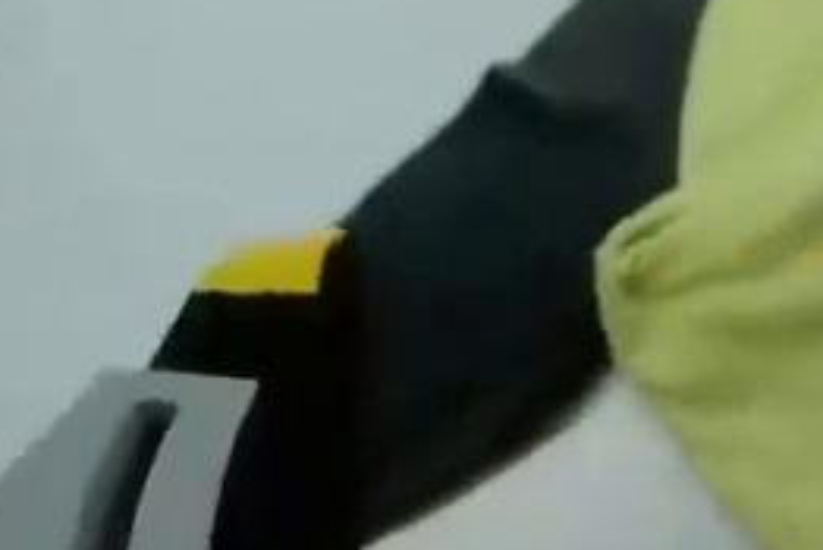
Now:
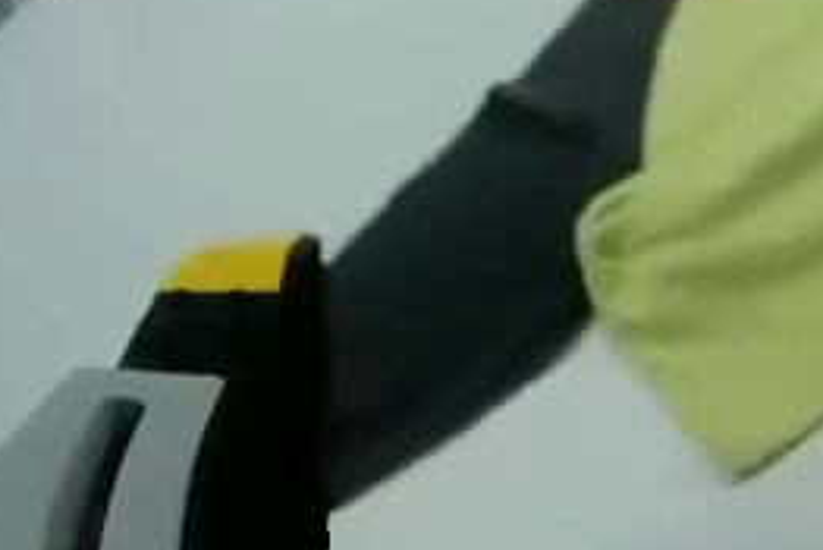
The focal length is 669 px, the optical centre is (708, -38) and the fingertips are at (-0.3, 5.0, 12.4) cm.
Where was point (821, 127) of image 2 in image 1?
out of view
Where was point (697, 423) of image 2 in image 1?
[745, 513]
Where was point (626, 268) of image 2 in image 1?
[661, 307]
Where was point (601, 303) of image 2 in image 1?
[625, 355]
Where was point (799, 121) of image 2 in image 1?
out of view
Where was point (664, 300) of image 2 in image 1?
[708, 350]
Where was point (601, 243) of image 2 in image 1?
[628, 275]
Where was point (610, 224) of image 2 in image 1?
[640, 251]
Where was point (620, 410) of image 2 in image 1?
[653, 483]
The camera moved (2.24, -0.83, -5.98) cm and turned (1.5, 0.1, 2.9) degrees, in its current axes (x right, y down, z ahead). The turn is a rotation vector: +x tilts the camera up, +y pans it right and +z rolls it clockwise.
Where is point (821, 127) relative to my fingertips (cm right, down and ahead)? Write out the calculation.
Same point in image 1: out of view, so can't triangulate
Depth ≈ 28.2 cm
Right of the camera ≈ 4.9 cm
Down from the camera ≈ 7.2 cm
From the fingertips = (right, down, depth) - fingertips = (4.9, 7.2, 28.2) - (-0.3, 5.0, 12.4) = (5.2, 2.2, 15.8) cm
Would closing now pinch that exact spot? no
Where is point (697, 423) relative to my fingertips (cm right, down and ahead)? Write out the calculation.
Same point in image 1: (745, 513)
Lens distortion: too large to triangulate
Depth ≈ 19.4 cm
Right of the camera ≈ -0.4 cm
Down from the camera ≈ 16.2 cm
From the fingertips = (right, down, depth) - fingertips = (-0.4, 16.2, 19.4) - (-0.3, 5.0, 12.4) = (-0.1, 11.2, 7.0) cm
Would closing now pinch that exact spot? no
